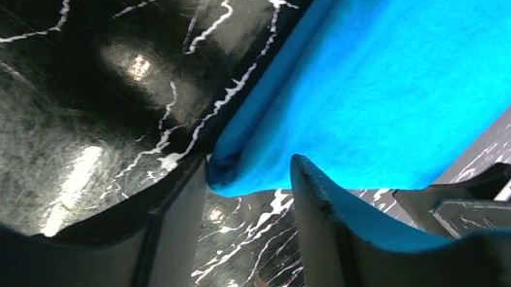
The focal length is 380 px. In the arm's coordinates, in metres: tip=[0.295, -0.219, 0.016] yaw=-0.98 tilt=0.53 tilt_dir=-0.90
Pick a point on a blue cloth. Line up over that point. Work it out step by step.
Blue cloth: pixel (433, 23)
Going straight down, the gripper lands at: (244, 163)
Gap right in the image ≈ 0.086 m
Gap up in the image ≈ 0.037 m
Image right, in the arm's axes = (cos(yaw), sin(yaw)) = (cos(-0.98), sin(-0.98)) = (0.557, -0.830)
Image up, in the arm's axes = (-sin(yaw), cos(yaw)) = (0.830, 0.557)
Move = gap right * image right + gap up * image up = 0.086 * (0.557, -0.830) + 0.037 * (0.830, 0.557) = (0.079, -0.051) m
Target = tip + move = (0.295, -0.219) + (0.079, -0.051) = (0.374, -0.270) m
Length of the move = sqrt(0.079^2 + (-0.051)^2) = 0.094 m
Lined up before the move (within 0.02 m)? 0.094 >= 0.02, so no
